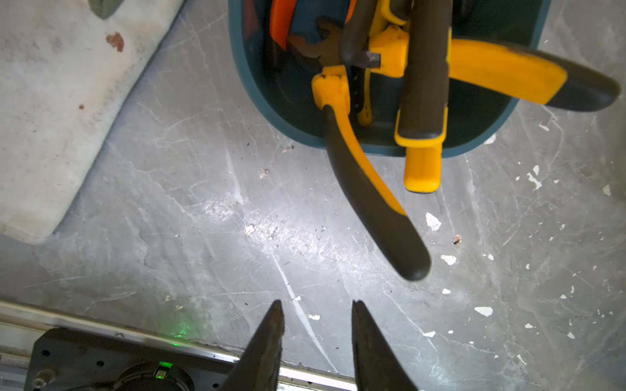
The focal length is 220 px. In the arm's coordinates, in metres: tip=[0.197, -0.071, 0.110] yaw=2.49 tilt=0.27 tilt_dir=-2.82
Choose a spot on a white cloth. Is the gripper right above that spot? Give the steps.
White cloth: at (64, 69)
Spot straight below the gripper: (296, 219)
Gap right in the picture ≈ -0.147 m
Gap up in the picture ≈ 0.108 m
Picture right, in the arm's axes = (cos(yaw), sin(yaw)) = (cos(2.49), sin(2.49)) = (-0.795, 0.606)
Picture up, in the arm's axes = (-sin(yaw), cos(yaw)) = (-0.606, -0.795)
Move = gap right * picture right + gap up * picture up = -0.147 * (-0.795, 0.606) + 0.108 * (-0.606, -0.795) = (0.051, -0.175) m
Target = tip + move = (0.197, -0.071) + (0.051, -0.175) = (0.248, -0.246) m
Length of the move = sqrt(0.051^2 + (-0.175)^2) = 0.182 m
Lined up (within 0.02 m)? 0.182 >= 0.02, so no
